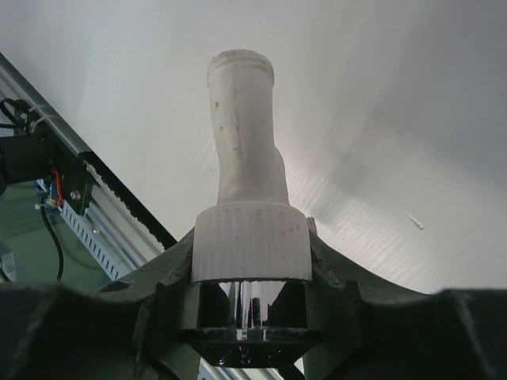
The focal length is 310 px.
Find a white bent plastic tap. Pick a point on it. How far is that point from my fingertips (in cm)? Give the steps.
Where the fingertips would meet: at (252, 224), depth: about 14.9 cm
White bent plastic tap: at (250, 237), depth: about 8.3 cm
Forward = object depth - fingertip depth = 8.3 - 14.9 = -6.6 cm
Right of the fingertips: about 0.0 cm
Down from the fingertips: about -0.4 cm
Total distance = sqrt(forward^2 + right^2 + down^2) = sqrt((-6.6)^2 + 0.0^2 + (-0.4)^2) = 6.6 cm
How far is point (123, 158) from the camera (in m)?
0.356
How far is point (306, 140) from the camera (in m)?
0.227
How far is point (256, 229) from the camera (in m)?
0.084
